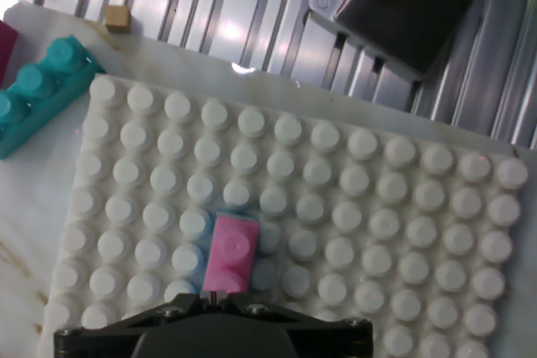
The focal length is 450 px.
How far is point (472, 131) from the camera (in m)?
0.43
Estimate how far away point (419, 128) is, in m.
0.42
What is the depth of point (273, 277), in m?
0.38
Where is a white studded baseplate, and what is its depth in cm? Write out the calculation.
Location: (385, 208)
Endpoints: (68, 214), (492, 300)
Size in pixels = sqrt((492 - 68)**2 + (300 - 214)**2) = 433 px
True size ~ 36.5 cm
Distance from the camera = focal length * true size / size in pixels = 450 * 36.5 / 433 = 37.9 cm
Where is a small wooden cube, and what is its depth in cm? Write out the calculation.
Location: (122, 16)
Endpoints: (104, 19), (129, 19)
Size in pixels = 129 - 104 = 25 px
True size ~ 2.2 cm
Distance from the camera = focal length * true size / size in pixels = 450 * 2.2 / 25 = 39.6 cm
